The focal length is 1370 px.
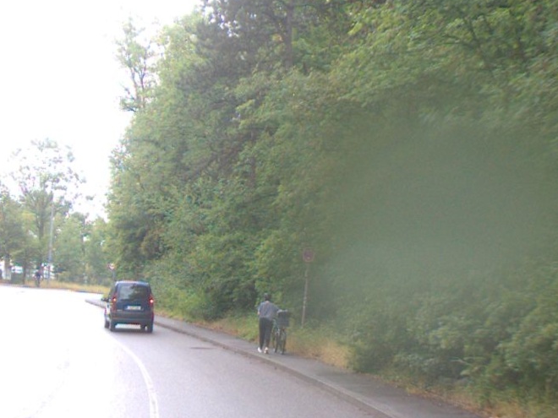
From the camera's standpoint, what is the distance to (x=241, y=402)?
2135cm

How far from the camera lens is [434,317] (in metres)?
21.4

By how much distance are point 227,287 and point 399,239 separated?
32919 mm

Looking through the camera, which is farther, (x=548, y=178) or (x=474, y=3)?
(x=474, y=3)

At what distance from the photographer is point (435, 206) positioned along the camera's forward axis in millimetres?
23338

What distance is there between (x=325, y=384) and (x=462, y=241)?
18.8 feet

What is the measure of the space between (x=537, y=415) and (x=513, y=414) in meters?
1.07

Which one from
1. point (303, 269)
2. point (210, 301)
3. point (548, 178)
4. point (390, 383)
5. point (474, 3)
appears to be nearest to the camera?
point (548, 178)

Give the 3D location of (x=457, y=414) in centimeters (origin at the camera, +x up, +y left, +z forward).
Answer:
(-257, -235, 1776)

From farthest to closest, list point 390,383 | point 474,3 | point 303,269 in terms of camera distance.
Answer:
point 303,269 → point 390,383 → point 474,3

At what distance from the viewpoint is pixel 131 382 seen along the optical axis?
85.8ft

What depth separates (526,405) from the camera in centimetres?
1773

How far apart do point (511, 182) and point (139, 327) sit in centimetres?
3615

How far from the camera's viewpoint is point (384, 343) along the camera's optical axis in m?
27.3

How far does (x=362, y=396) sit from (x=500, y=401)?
3101mm

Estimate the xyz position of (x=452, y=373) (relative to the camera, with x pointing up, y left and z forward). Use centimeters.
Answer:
(-255, -282, 2203)

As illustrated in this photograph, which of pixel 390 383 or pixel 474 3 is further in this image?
pixel 390 383

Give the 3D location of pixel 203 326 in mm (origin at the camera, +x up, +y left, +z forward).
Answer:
(-4379, 2955, 53262)

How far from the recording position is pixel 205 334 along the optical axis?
47.9 m

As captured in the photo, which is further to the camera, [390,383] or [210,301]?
[210,301]

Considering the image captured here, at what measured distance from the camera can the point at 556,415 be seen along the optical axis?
54.7 feet

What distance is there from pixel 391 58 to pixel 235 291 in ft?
85.0

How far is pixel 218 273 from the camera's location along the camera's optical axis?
50.2 m
